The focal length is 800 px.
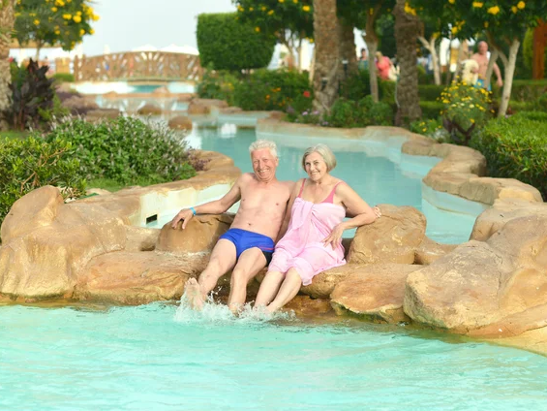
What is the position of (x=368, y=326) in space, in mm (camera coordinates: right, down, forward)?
(716, 910, 6024)

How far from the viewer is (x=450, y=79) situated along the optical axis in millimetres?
30882

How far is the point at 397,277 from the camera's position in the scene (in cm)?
628

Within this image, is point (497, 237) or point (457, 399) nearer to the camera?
point (457, 399)

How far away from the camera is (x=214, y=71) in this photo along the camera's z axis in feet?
124

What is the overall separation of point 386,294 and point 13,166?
4.03 meters

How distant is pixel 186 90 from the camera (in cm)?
4719

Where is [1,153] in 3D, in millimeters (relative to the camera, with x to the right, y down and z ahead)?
(-2741, -522, 8016)

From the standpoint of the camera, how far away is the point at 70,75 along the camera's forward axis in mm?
47091

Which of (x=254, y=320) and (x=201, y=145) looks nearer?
(x=254, y=320)

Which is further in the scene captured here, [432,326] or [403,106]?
[403,106]

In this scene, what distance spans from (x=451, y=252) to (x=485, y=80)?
1292cm

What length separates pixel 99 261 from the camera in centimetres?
686

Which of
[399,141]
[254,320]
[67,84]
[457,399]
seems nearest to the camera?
[457,399]

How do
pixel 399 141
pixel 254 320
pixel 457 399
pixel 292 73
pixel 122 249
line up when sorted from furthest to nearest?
1. pixel 292 73
2. pixel 399 141
3. pixel 122 249
4. pixel 254 320
5. pixel 457 399

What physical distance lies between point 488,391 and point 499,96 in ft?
59.7

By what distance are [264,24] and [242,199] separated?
20.0 meters

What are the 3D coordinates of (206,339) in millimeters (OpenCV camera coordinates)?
(-496, 995, 5911)

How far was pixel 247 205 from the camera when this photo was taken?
683 cm

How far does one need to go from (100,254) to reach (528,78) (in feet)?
75.8

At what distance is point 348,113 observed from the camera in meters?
21.0

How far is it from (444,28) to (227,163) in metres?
10.3

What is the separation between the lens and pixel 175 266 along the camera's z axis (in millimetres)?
6749
